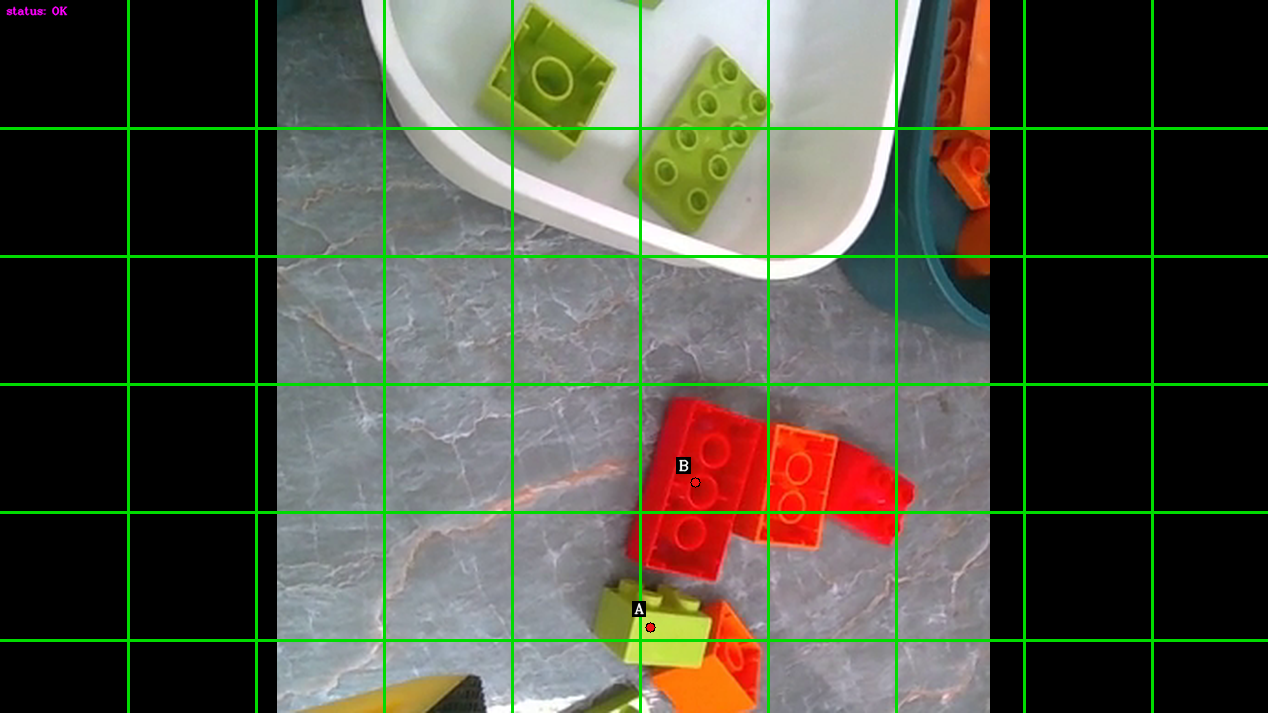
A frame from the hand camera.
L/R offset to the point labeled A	left by 33 mm
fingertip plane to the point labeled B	171 mm
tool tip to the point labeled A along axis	130 mm
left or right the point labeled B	left
